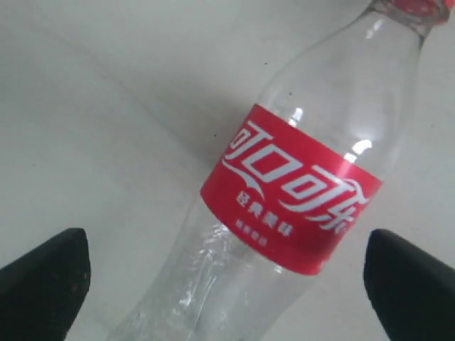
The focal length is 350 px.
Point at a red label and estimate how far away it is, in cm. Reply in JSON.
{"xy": [286, 195], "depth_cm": 12.5}
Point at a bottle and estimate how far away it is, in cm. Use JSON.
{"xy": [313, 150], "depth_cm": 12.4}
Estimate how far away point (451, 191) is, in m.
0.17
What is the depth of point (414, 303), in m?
0.09
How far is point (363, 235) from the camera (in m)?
0.18
